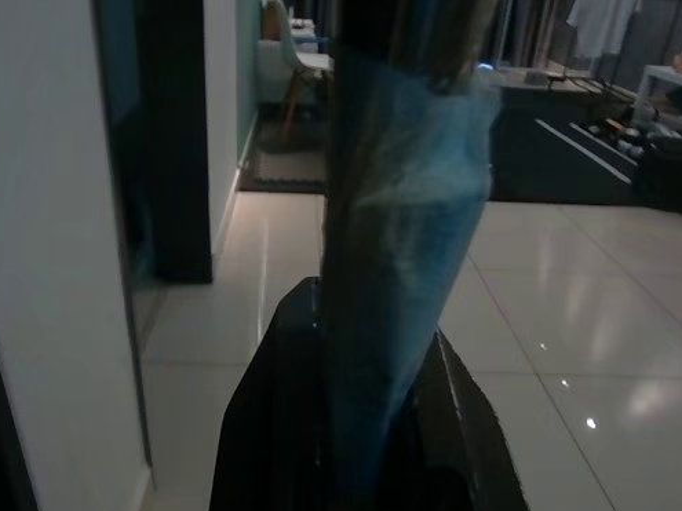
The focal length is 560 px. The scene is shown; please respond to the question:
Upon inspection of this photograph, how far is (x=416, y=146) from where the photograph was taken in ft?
0.440

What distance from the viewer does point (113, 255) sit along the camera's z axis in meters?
0.796

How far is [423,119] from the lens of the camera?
132 mm

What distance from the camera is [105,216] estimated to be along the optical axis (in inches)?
29.35

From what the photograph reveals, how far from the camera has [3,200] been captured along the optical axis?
0.470 metres

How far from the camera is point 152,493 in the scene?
1036 millimetres

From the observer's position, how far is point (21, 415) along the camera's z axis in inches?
20.63

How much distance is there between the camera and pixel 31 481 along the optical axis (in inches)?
21.65
